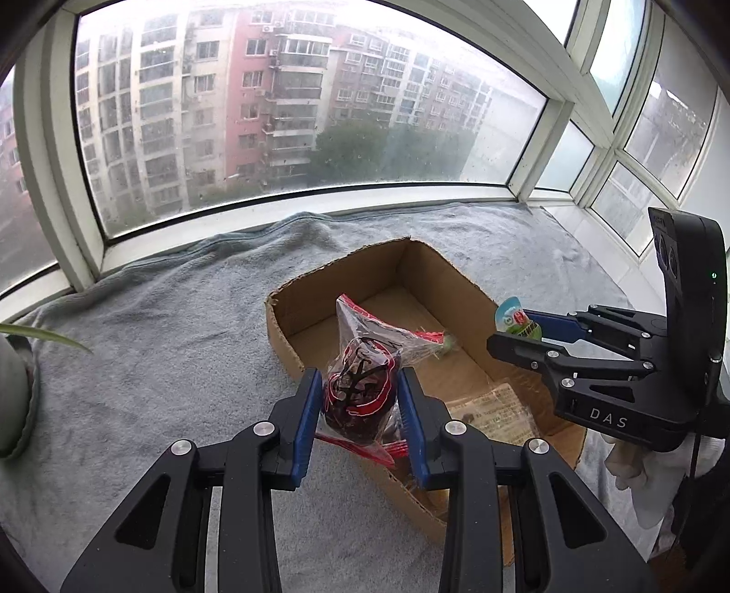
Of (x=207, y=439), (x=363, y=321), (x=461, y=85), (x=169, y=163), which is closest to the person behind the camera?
(x=363, y=321)

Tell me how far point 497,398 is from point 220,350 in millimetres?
242

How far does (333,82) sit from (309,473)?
399mm

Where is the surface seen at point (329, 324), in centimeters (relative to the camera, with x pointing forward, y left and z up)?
(26.2, 2.9, -2.0)

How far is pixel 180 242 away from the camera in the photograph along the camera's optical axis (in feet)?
0.903

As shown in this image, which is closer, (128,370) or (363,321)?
(363,321)

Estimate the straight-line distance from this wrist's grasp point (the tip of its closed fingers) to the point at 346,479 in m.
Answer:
0.108

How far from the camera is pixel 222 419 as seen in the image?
0.186m

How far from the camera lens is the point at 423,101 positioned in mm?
340

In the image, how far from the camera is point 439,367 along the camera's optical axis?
258 millimetres

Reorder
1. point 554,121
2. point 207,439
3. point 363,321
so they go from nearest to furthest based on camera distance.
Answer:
point 363,321 → point 207,439 → point 554,121

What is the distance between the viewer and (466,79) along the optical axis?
32.8cm

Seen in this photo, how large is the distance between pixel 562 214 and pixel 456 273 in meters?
0.827

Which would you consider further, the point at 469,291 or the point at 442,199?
the point at 442,199

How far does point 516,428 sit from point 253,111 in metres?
0.403

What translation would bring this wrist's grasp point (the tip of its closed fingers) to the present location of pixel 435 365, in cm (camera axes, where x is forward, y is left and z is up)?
(12.8, -7.3, -2.5)

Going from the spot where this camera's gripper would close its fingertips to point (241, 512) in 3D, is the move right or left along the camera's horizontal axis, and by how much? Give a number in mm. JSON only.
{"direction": "left", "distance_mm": 25}

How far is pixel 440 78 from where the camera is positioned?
0.312 m

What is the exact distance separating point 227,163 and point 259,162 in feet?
0.137

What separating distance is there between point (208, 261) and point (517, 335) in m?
0.304

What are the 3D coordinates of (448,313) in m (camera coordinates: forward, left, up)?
(0.281, -0.092, -0.011)

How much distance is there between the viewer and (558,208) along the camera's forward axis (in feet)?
2.510

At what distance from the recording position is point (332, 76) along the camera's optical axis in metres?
0.254

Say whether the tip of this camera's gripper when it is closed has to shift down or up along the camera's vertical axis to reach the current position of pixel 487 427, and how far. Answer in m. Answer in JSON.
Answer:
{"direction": "down", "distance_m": 0.059}

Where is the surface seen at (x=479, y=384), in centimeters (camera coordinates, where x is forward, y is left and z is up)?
(25.5, -12.0, -8.2)

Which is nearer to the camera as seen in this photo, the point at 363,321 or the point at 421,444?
the point at 421,444

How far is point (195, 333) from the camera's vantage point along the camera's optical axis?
0.226 metres
